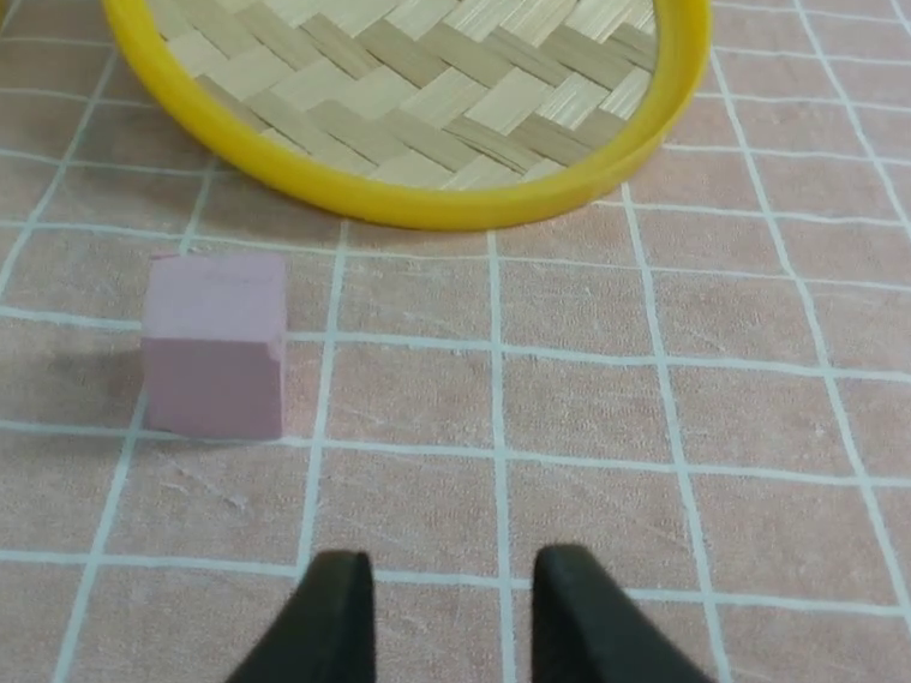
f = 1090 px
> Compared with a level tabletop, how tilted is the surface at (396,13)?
16°.
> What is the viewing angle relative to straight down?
47°.
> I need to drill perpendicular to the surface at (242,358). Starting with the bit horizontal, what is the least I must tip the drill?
2°.
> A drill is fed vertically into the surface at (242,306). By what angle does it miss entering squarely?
1°.
